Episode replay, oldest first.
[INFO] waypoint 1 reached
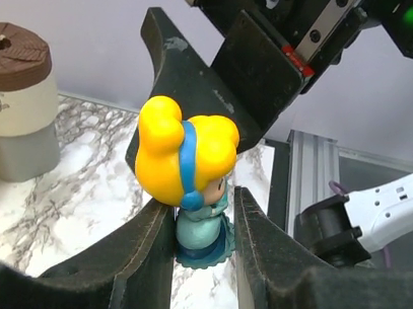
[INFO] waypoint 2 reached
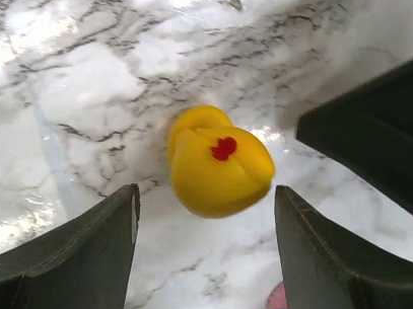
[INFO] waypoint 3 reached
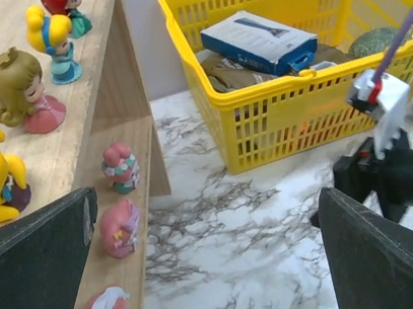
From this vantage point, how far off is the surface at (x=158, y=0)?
Approx. 28.4 inches.

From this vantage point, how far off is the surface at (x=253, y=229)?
Approx. 27.1 inches.

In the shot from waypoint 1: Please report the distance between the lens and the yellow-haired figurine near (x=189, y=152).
Approx. 4.3 inches.

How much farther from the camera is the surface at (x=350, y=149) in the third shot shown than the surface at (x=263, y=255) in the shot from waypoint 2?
22.5 inches.

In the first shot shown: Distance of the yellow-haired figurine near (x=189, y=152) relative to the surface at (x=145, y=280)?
Approx. 1.4 inches.

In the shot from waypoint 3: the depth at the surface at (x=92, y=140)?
Approx. 21.9 inches.

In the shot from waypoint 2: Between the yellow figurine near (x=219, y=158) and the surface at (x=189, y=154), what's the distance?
Approx. 0.5 inches.

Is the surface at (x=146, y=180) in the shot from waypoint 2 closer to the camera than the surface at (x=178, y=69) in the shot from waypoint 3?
Yes.

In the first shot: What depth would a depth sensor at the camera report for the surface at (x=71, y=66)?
Approx. 30.7 inches.

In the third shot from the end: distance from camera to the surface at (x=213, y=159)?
Approx. 4.3 inches.

